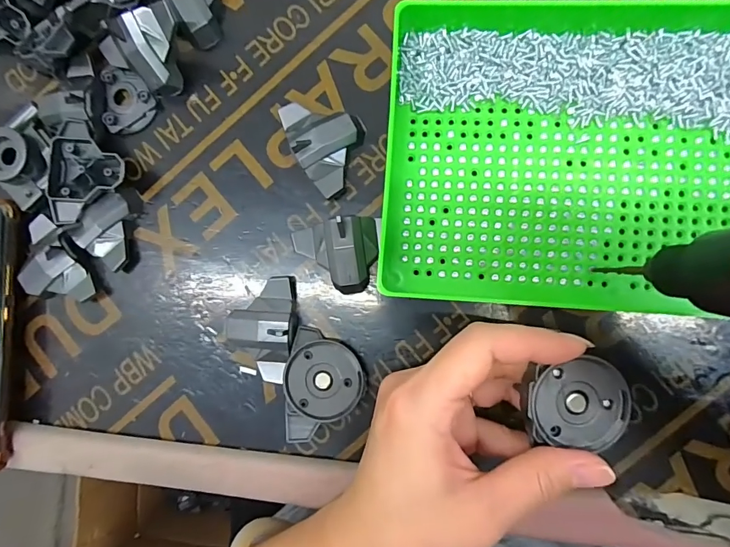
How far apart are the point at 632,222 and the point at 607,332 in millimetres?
60

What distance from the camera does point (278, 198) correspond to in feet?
0.825

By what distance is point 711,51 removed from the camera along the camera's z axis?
0.696ft

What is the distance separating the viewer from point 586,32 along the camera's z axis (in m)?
0.221

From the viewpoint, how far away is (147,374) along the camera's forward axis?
25.3 centimetres

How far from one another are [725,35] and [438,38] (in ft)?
0.460

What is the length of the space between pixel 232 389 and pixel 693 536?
26.1 centimetres

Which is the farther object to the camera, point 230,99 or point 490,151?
point 230,99

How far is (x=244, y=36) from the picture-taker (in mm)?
255

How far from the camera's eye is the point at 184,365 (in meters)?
0.250

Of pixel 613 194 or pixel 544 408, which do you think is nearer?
pixel 544 408

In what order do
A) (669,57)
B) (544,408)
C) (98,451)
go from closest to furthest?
(544,408)
(669,57)
(98,451)

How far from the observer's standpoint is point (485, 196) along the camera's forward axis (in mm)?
228

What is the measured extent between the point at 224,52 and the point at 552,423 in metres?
0.274

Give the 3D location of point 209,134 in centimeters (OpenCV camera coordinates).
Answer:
(-9.5, -8.5, 25.3)

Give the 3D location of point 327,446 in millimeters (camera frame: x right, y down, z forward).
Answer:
(-22, 101, 243)

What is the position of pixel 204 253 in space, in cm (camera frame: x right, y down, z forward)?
(-9.9, -1.2, 25.5)

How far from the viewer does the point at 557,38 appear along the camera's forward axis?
221mm

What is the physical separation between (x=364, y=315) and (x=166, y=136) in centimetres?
16.5

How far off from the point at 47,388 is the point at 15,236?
0.096 m

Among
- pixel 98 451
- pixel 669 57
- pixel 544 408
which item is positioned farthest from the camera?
pixel 98 451

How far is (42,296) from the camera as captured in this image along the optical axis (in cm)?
25.4
